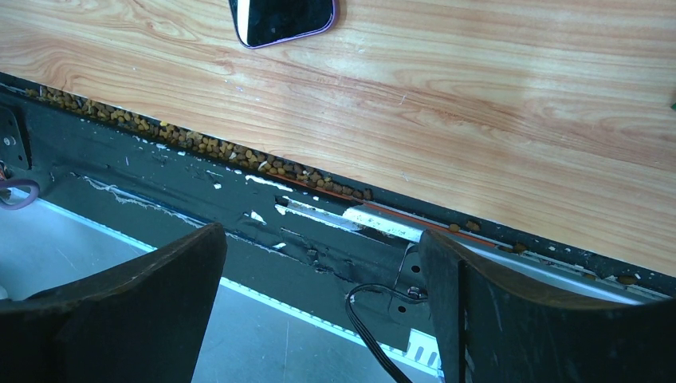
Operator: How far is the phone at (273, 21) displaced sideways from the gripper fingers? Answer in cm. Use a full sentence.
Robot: The side offset from the fingertips to the phone at (273, 21) works out to 3.2 cm to the left.
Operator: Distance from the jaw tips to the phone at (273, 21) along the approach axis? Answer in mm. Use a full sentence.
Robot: The approach depth from the fingertips to the phone at (273, 21) is about 134 mm.
